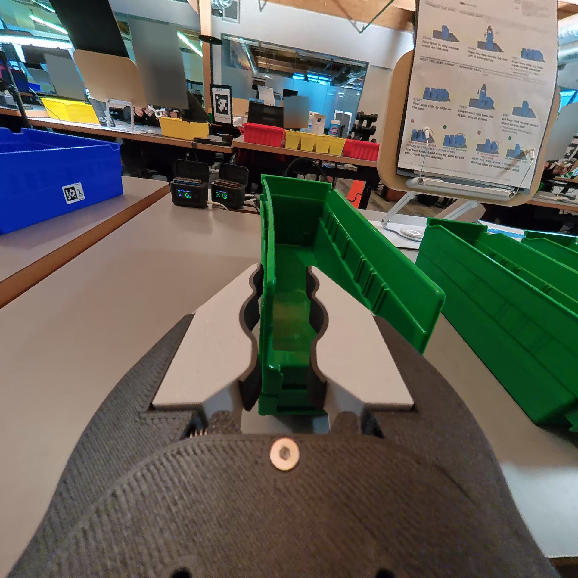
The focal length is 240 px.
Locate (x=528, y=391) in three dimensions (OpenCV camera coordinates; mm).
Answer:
(225, 97, 228)

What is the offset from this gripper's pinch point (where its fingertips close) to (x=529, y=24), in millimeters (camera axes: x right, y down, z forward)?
(450, -481, 302)

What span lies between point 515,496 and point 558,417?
0.089 meters

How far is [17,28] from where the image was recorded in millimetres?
4743

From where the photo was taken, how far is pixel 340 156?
166.1cm

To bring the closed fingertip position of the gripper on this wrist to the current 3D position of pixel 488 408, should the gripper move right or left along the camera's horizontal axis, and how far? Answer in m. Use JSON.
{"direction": "right", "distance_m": 0.190}

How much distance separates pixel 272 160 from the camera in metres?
1.798

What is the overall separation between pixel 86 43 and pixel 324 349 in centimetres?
211.9

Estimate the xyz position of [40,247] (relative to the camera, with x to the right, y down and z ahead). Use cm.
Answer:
(-34.2, -5.7, 33.4)

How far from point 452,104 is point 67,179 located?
2.286 feet

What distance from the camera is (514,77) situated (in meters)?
0.448

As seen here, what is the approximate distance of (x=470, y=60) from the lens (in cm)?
43.8

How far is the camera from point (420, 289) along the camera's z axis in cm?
15.4

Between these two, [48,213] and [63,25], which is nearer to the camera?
[48,213]

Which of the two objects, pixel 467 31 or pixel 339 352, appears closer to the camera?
pixel 339 352

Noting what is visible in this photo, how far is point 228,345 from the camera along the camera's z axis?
80 millimetres

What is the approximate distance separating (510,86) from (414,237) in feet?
1.003

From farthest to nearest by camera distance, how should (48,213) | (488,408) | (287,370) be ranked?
(48,213) → (488,408) → (287,370)

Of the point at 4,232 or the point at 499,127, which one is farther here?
the point at 499,127

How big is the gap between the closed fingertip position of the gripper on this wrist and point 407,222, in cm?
69.9

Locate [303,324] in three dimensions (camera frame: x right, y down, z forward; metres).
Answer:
(0.015, 0.037, 0.249)

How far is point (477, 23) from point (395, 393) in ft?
2.321

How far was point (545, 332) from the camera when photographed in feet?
0.704

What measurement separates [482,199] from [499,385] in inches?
15.50

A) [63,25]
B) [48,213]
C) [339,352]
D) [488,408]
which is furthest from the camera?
[63,25]

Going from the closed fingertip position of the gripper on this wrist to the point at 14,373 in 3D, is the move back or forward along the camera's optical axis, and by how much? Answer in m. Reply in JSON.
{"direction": "forward", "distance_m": 0.042}

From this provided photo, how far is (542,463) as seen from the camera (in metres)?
0.195
